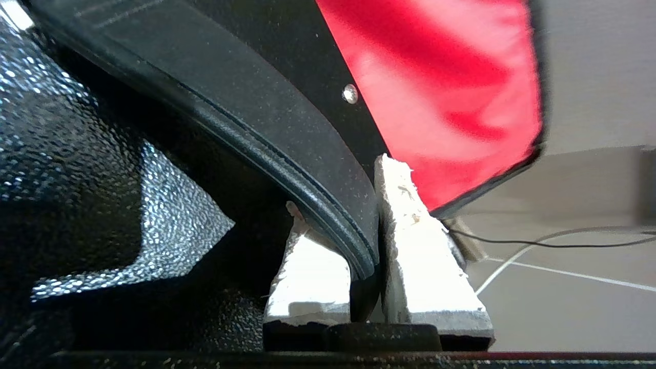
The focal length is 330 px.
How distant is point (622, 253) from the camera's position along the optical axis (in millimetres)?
435

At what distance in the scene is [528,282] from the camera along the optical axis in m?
0.615

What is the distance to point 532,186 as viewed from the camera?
1.285ft

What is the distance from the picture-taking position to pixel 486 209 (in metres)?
0.478

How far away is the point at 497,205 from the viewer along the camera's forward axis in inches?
17.99
